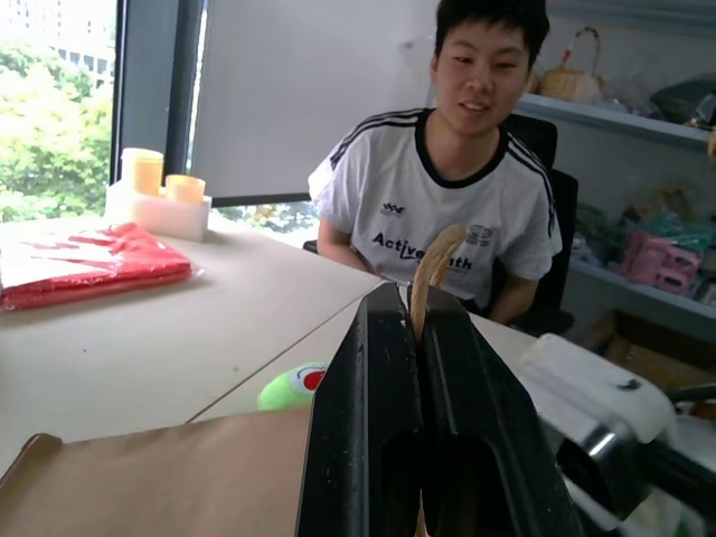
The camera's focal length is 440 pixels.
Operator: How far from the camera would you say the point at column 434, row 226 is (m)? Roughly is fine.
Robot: 0.89 meters
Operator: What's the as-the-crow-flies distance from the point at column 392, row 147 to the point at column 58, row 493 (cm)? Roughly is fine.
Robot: 77 centimeters
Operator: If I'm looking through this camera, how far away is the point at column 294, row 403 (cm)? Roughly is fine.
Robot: 33 centimeters
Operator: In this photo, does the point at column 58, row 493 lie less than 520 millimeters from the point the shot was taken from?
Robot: yes
